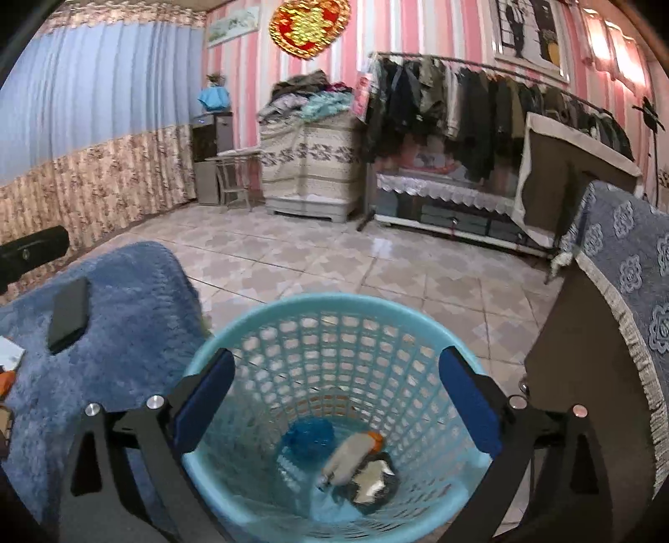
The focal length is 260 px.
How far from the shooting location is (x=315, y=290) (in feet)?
3.867

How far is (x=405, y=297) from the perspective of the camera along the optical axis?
1144mm

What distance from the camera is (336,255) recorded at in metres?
1.502

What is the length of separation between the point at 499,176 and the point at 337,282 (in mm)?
1613

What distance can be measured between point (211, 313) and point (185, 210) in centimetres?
198.1

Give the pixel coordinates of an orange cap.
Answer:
[377, 440]

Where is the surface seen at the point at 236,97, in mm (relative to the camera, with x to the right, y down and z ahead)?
(-1081, -1909, 2159)

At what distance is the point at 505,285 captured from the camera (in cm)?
124.5

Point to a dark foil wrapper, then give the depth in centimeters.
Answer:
(372, 485), 23.6 centimeters

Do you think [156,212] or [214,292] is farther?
[156,212]

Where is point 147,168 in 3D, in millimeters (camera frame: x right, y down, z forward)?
(-1954, -1098, 1973)

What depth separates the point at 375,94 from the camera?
1.361m

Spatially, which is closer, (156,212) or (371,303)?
(371,303)

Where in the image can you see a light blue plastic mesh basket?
(335, 318)

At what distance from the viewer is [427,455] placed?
221mm

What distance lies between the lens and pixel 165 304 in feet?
0.926

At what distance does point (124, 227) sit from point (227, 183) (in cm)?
122.4

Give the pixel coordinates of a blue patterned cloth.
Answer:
[627,272]

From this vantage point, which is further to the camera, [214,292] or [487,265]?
[487,265]

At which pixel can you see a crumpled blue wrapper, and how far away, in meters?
(307,437), 0.308 meters

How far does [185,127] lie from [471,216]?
2989 mm

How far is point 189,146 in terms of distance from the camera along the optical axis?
7.632ft
